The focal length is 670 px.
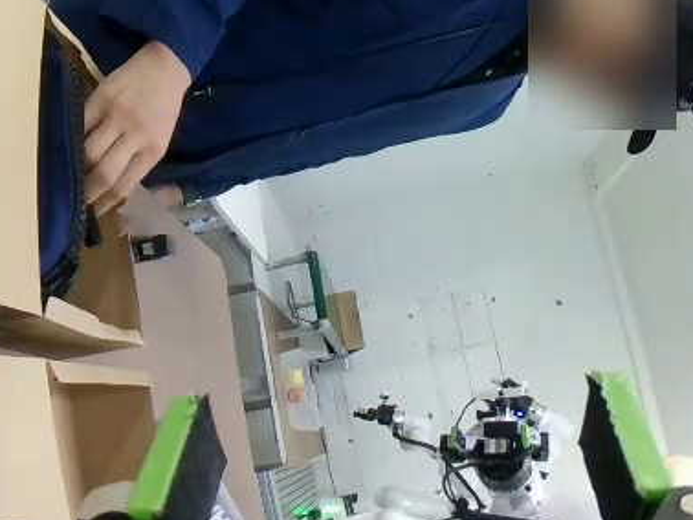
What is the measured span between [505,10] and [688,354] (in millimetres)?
2709

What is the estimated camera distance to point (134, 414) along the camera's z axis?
56.2 cm

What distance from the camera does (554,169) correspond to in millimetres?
3666

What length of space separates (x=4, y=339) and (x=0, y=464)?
0.470 ft

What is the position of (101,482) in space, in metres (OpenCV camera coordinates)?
(-0.221, 0.202, 0.552)

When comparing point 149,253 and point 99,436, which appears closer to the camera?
point 99,436

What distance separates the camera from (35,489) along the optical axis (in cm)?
34.6

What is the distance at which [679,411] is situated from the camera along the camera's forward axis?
9.790ft

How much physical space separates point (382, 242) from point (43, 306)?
324.2 centimetres

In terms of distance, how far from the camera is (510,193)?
3.64m

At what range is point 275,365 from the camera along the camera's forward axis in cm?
228.7

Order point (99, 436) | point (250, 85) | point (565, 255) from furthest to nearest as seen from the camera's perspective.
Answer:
point (565, 255), point (250, 85), point (99, 436)

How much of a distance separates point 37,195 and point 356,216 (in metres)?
3.29

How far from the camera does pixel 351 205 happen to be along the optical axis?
3713 millimetres

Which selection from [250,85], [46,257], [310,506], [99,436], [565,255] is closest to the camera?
[46,257]

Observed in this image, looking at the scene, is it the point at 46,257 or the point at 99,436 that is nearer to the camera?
the point at 46,257

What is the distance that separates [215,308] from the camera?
1.18m

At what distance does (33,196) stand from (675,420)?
3312 mm

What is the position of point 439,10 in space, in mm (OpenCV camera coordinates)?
(105, -289, 728)

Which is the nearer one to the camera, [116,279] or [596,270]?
[116,279]

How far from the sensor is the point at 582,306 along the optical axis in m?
3.35

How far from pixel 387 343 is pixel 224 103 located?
2.71 metres

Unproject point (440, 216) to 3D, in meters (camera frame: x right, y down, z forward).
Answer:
(0.518, -0.235, 3.632)
